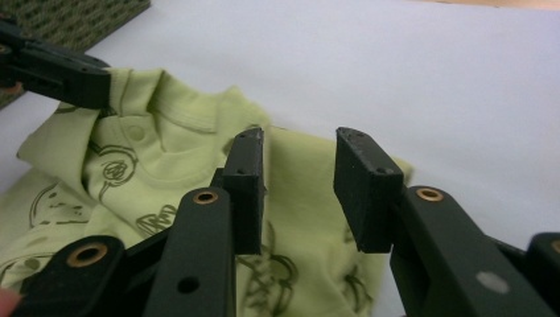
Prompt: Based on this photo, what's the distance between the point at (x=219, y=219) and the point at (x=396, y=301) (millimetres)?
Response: 100 mm

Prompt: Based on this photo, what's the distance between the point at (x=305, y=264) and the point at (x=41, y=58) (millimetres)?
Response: 169 mm

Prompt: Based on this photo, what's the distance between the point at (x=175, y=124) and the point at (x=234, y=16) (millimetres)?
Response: 212 mm

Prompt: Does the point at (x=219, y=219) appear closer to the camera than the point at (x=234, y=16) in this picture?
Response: yes

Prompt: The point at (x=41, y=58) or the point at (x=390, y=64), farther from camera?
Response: the point at (x=390, y=64)

